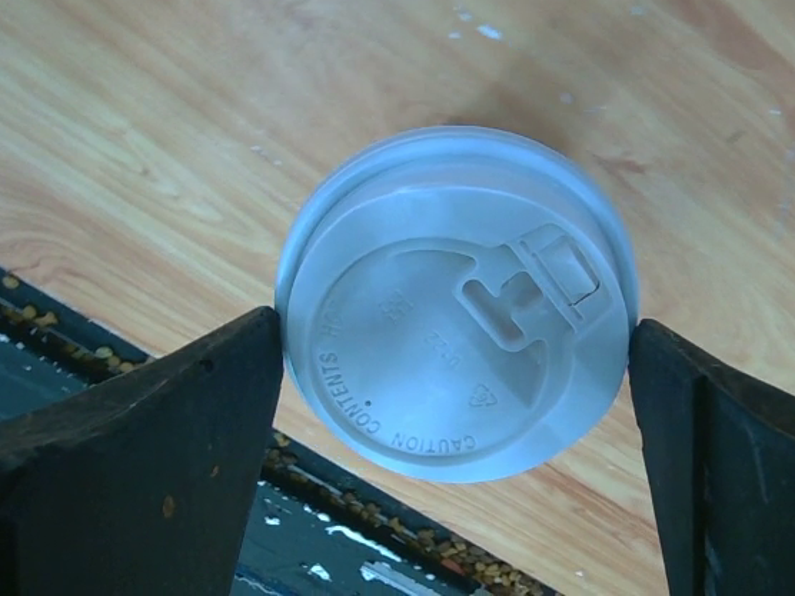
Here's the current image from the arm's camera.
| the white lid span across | 8.0 cm |
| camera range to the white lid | 13.3 cm |
